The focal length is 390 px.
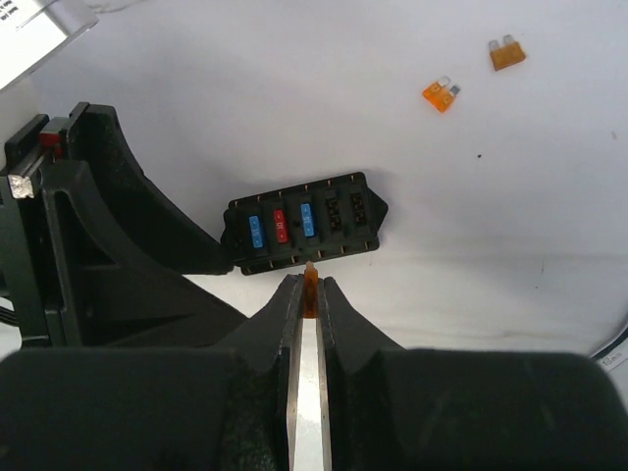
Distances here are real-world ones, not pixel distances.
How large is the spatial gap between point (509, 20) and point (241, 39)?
17.8 cm

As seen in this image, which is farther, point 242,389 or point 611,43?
point 611,43

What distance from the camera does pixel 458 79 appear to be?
0.25 meters

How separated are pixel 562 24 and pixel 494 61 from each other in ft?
0.15

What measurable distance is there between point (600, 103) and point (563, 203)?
0.216ft

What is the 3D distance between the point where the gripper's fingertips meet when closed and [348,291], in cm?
11.6

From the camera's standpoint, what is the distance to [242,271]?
9.84 inches

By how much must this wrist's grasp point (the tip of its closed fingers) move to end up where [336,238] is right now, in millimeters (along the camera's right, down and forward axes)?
(17, -17, 82)

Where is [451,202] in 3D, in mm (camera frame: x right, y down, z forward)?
(88, -23, 251)

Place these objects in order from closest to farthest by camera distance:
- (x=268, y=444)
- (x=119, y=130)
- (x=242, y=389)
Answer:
1. (x=242, y=389)
2. (x=268, y=444)
3. (x=119, y=130)

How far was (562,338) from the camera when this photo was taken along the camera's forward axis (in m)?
0.24

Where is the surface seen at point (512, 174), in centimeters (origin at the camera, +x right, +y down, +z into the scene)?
(12.6, -4.1, 24.6)

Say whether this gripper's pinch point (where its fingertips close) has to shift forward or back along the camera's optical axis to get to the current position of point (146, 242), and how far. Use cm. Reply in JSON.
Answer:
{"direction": "forward", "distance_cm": 7.9}

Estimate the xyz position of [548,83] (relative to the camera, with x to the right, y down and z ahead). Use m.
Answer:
(0.147, -0.098, 0.242)

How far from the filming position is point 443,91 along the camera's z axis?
0.25 m

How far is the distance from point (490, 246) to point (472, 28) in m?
0.14

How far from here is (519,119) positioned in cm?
24.5

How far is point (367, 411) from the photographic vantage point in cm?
5.0

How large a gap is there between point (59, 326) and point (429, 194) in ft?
0.70

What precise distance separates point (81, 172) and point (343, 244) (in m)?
0.14

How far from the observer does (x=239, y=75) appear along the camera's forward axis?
26.9cm

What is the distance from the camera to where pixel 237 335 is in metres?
0.09

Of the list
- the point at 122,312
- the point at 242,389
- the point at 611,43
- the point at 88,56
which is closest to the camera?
the point at 242,389

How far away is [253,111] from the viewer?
0.878 ft

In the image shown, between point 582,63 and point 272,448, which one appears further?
point 582,63

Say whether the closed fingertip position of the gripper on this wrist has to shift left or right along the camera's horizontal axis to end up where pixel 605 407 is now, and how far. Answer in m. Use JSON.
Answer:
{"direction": "right", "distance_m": 0.029}

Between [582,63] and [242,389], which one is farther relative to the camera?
[582,63]
